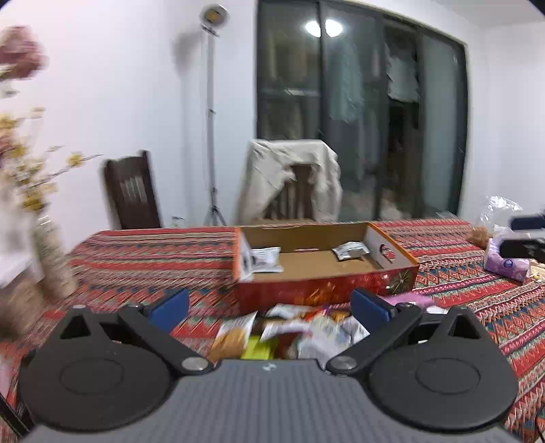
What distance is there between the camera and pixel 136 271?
50.6cm

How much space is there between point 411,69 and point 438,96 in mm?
719

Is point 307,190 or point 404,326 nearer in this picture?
point 404,326

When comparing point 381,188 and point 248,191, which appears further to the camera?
point 381,188

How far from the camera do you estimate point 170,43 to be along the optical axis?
1.312m

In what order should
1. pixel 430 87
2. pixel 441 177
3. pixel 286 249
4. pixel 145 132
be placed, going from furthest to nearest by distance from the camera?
pixel 441 177, pixel 430 87, pixel 145 132, pixel 286 249

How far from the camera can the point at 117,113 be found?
0.826 meters

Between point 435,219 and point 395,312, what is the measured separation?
0.926m

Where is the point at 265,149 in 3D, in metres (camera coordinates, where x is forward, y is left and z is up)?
(1.326, 0.029, 0.413)

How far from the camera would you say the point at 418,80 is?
236.7 cm

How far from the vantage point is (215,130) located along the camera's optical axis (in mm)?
1793

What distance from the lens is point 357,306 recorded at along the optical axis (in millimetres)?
121

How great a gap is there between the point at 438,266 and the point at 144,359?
63.2 cm

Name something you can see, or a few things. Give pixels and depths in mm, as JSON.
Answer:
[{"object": "red patterned tablecloth", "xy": [153, 252], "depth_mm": 598}]

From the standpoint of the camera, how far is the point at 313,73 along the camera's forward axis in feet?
6.854

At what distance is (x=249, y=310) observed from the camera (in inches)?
15.22

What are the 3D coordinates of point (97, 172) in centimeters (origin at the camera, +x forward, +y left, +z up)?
(72.1, 60.2, 18.8)

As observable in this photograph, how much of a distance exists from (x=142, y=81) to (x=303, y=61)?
1.628 meters
